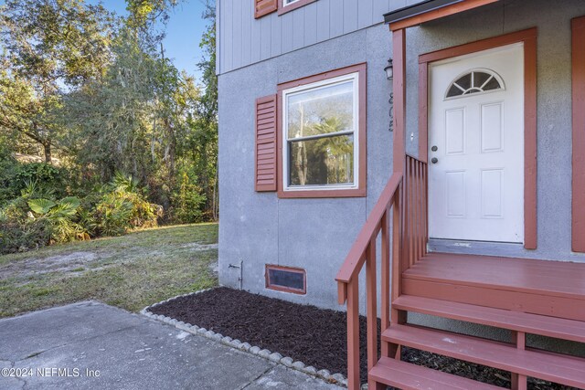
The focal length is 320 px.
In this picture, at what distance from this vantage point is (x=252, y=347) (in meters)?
2.69

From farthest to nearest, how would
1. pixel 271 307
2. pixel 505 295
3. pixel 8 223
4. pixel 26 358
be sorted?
pixel 8 223 → pixel 271 307 → pixel 26 358 → pixel 505 295

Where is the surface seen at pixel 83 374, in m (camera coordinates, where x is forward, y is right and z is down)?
(2.36, -1.53, 1.32)

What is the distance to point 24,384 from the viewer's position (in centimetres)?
224

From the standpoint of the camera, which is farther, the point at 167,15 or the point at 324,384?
the point at 167,15

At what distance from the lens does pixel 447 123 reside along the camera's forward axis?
9.61ft

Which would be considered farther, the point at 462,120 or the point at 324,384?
the point at 462,120

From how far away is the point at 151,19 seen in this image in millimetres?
11664

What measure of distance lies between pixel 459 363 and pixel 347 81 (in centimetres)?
275

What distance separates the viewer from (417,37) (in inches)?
119

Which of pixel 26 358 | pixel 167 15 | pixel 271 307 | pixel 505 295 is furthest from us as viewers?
pixel 167 15

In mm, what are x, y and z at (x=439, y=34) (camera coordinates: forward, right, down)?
(2928, 1334, -1463)

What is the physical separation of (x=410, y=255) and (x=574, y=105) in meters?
1.63

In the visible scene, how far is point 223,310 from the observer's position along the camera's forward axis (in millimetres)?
3516

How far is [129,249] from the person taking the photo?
281 inches

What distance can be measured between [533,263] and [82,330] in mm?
3983

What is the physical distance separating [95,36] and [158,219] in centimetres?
730

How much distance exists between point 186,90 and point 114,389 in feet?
36.6

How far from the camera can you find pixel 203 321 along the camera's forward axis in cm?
322

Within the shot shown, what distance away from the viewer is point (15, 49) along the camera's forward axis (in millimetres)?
11422

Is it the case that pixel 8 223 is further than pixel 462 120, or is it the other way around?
pixel 8 223

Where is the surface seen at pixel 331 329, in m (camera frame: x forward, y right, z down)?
(2.99, 0.36, 1.25)

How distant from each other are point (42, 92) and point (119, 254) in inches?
367
